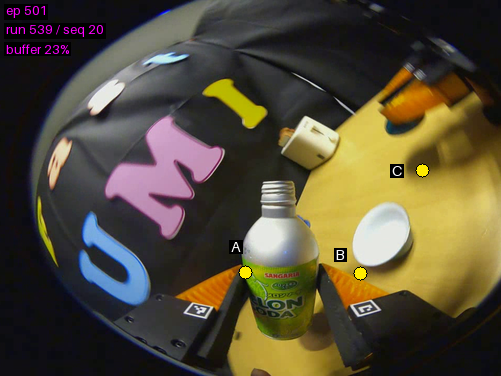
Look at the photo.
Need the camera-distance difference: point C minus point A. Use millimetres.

32 mm

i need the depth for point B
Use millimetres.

168 mm

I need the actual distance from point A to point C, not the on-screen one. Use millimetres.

276 mm

